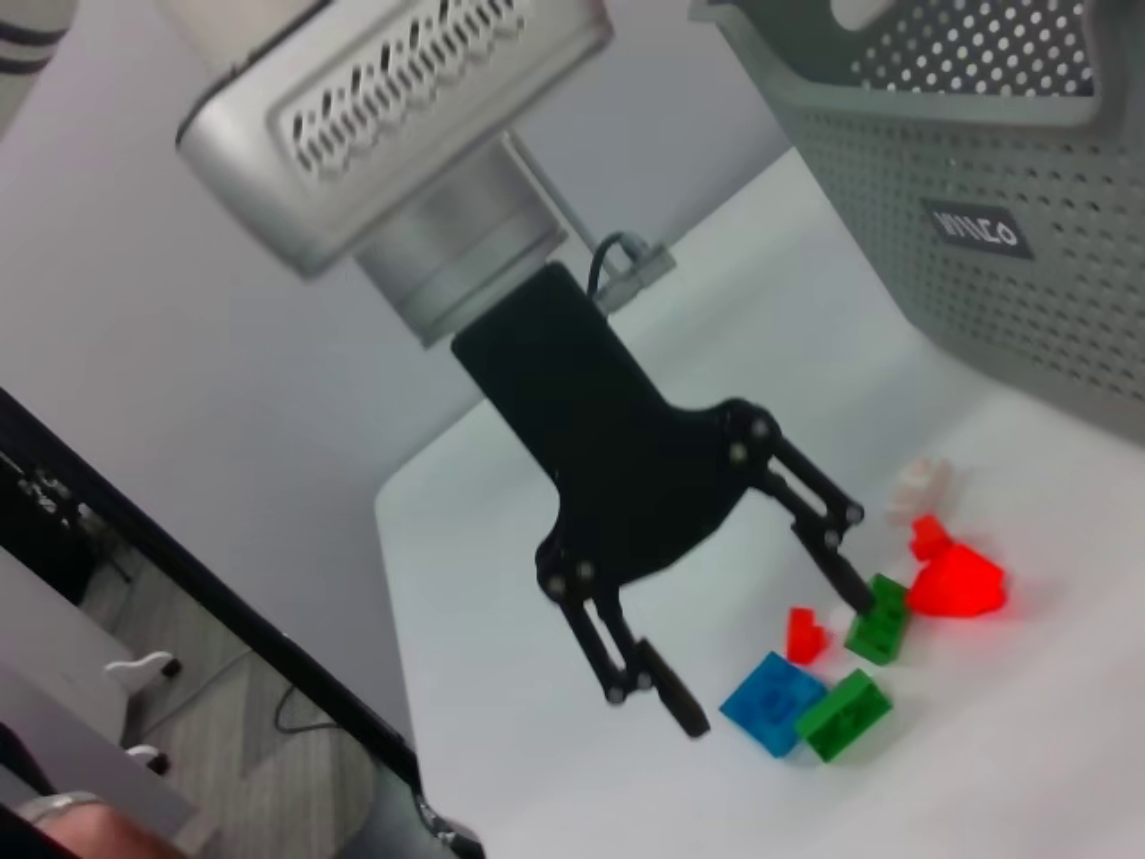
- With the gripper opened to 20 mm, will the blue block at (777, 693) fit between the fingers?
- No.
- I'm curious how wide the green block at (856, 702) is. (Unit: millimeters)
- Just about 17 mm.
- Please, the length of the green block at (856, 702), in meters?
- Approximately 0.031 m.
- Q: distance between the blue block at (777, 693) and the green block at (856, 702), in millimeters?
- Approximately 34 mm.
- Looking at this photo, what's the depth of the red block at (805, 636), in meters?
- 0.422 m or so.
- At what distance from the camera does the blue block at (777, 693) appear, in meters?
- The depth is 0.409 m.
